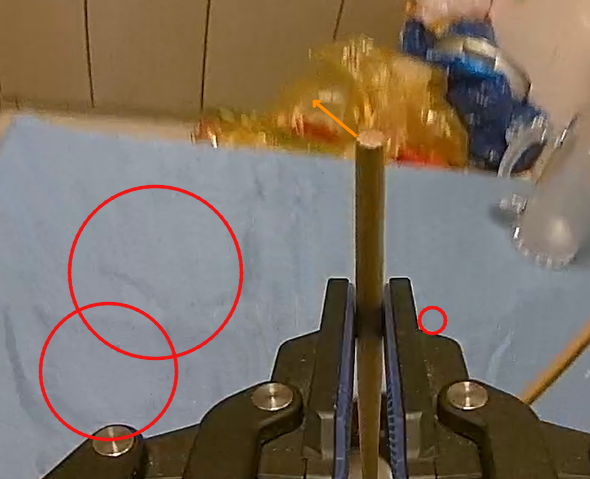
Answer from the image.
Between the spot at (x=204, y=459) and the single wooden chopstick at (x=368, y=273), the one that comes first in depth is the spot at (x=204, y=459).
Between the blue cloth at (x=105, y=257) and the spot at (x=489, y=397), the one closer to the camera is the spot at (x=489, y=397).
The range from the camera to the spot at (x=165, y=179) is 49 cm.
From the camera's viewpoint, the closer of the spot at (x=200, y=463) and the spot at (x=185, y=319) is the spot at (x=200, y=463).
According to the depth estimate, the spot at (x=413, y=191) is 54 cm from the camera.
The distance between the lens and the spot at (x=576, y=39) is 78 cm.
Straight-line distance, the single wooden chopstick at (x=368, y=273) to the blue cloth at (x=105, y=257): 36 cm.
